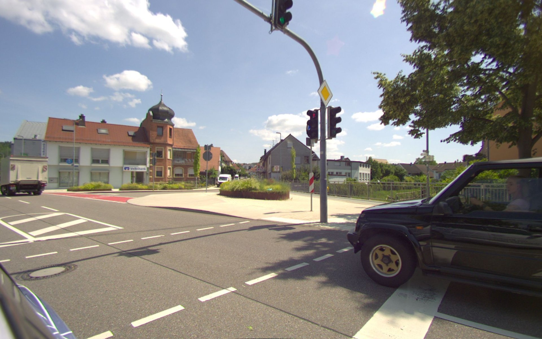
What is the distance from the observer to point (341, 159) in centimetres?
6781

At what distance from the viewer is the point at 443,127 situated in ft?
35.8

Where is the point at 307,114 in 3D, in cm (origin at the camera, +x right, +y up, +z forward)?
(128, 164, 876)

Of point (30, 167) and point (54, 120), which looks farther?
point (54, 120)

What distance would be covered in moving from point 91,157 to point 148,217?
33.6 metres

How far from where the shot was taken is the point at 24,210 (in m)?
12.6

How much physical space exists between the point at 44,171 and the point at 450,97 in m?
27.9

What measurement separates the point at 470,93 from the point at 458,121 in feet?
5.60

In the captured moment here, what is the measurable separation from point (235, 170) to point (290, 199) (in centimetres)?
5673

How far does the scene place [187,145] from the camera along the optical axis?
4916 cm

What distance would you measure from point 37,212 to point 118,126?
35186mm

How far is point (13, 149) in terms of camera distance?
59.3m

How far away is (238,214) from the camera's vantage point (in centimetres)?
1011

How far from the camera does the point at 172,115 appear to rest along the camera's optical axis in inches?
1761

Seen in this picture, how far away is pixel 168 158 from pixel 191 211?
3541 centimetres

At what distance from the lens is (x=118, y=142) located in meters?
39.7

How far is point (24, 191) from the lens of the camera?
2192 centimetres

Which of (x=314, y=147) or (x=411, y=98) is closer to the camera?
(x=411, y=98)

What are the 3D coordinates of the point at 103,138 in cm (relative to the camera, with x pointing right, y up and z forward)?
(-2285, 407, 3933)

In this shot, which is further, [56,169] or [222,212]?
[56,169]

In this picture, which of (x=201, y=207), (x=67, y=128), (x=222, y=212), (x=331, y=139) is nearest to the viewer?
(x=331, y=139)

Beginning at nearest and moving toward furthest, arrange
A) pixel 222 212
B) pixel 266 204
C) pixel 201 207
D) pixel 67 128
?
pixel 222 212 < pixel 201 207 < pixel 266 204 < pixel 67 128

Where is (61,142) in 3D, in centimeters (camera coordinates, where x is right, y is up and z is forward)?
(-2569, 312, 3533)
